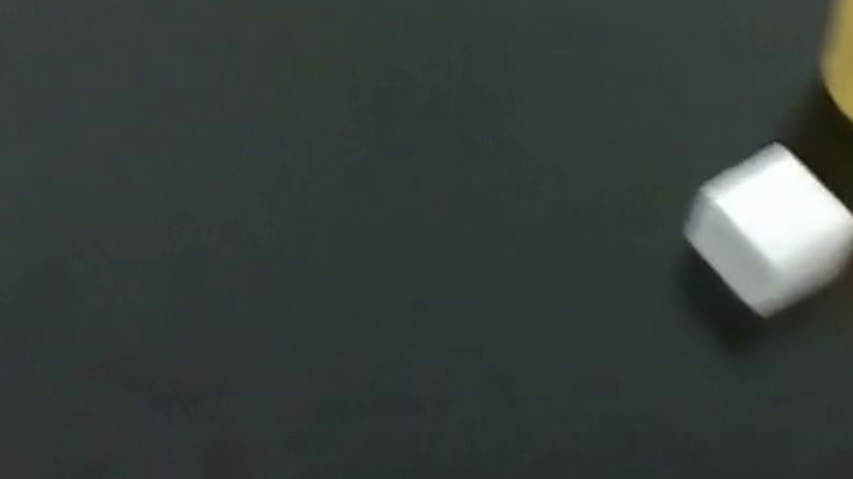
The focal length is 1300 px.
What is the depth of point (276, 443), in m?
0.36
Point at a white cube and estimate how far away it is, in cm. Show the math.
Location: (768, 222)
Endpoints: (723, 277), (820, 180)
Size in pixels = sqrt((820 - 723)**2 + (277 - 180)**2) = 137 px
True size ~ 4.3 cm
Distance = focal length * true size / size in pixels = 1300 * 4.3 / 137 = 40.8 cm
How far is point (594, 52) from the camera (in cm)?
47.6
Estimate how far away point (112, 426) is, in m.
0.36
